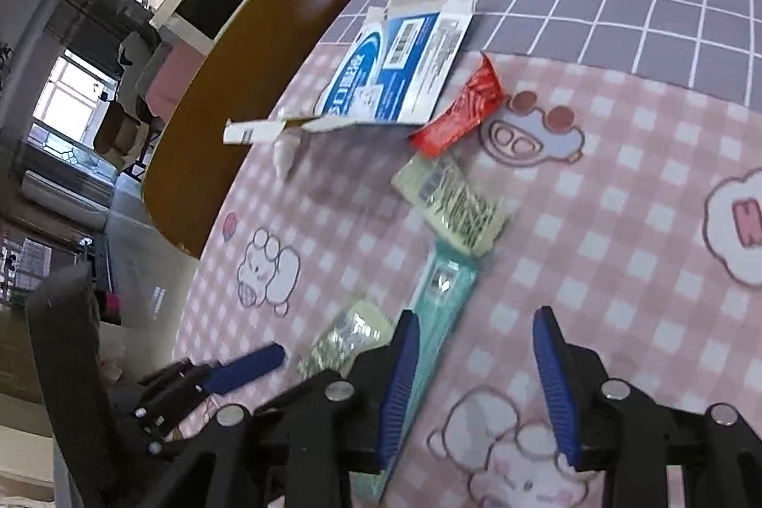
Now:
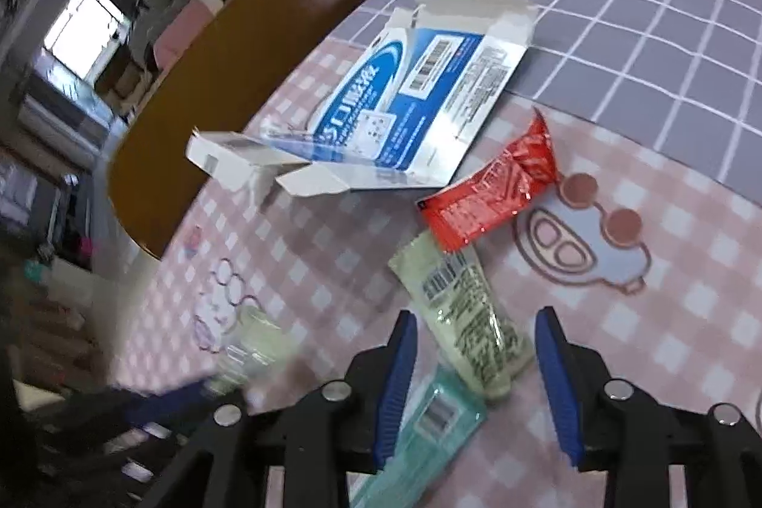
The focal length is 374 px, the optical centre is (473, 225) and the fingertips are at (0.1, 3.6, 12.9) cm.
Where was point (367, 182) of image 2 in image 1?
[364, 122]
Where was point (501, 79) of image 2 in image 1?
[456, 41]
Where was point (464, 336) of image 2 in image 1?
[452, 217]
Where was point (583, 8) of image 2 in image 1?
out of view
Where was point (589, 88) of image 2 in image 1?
[524, 33]
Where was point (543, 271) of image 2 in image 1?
[505, 161]
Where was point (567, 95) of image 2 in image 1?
[508, 42]
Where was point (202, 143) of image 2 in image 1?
[236, 127]
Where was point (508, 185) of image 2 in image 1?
[469, 108]
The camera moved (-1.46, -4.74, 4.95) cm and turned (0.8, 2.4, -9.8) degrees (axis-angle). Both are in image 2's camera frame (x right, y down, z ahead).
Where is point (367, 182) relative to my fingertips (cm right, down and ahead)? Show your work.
In image 1: (364, 122)
Lens distortion: too large to triangulate
Depth ≈ 14.3 cm
Right of the camera ≈ -4.2 cm
Down from the camera ≈ -1.7 cm
From the fingertips = (right, down, depth) − fingertips = (-4.2, -1.7, 14.3) − (0.1, 3.6, 12.9) = (-4.3, -5.3, 1.4) cm
If I closed now, would that point be between the fingertips? no
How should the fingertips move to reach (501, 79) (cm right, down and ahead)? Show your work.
In image 1: (456, 41)
Lens distortion: too large to triangulate
Depth ≈ 18.6 cm
Right of the camera ≈ 1.4 cm
Down from the camera ≈ -7.7 cm
From the fingertips = (right, down, depth) − fingertips = (1.4, -7.7, 18.6) − (0.1, 3.6, 12.9) = (1.3, -11.3, 5.7) cm
If I closed now, would that point be between the fingertips? no
